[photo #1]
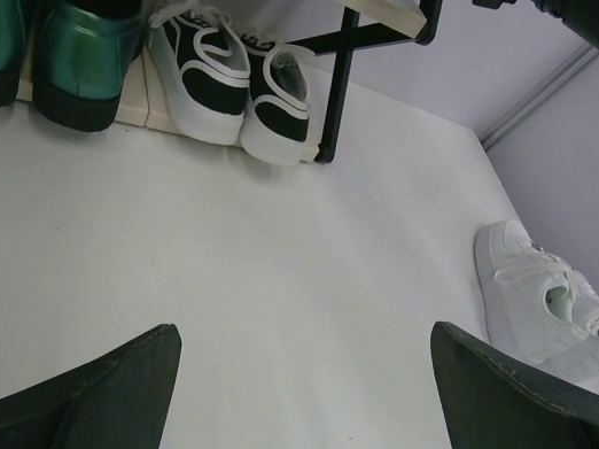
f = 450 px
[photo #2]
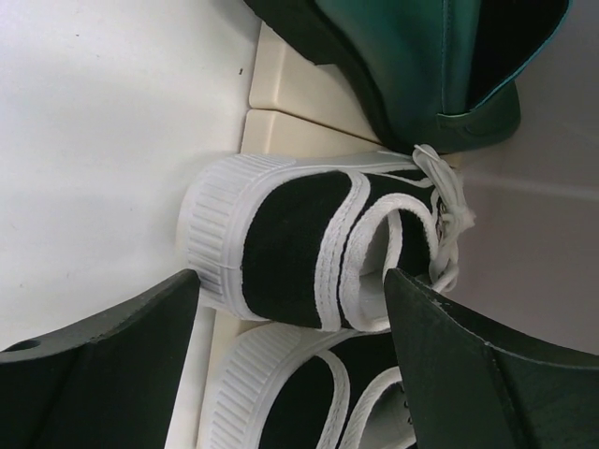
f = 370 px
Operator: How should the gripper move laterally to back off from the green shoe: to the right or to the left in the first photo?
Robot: Right
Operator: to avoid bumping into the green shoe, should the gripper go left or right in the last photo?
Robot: Left
